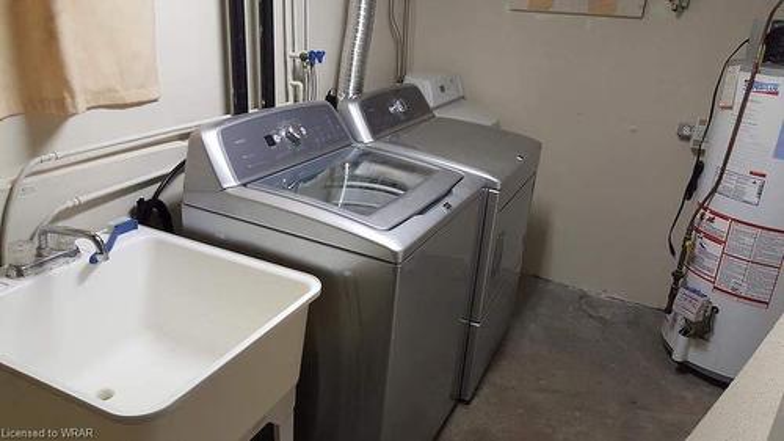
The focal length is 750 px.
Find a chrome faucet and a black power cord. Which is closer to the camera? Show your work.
Chrome faucet: at (57, 253), depth: about 160.6 cm
Black power cord: at (700, 151), depth: about 282.6 cm
Compare the depths: 160.6 < 282.6
Closer: chrome faucet
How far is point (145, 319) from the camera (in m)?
1.80
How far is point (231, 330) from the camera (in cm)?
177.4
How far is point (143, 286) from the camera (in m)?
1.78
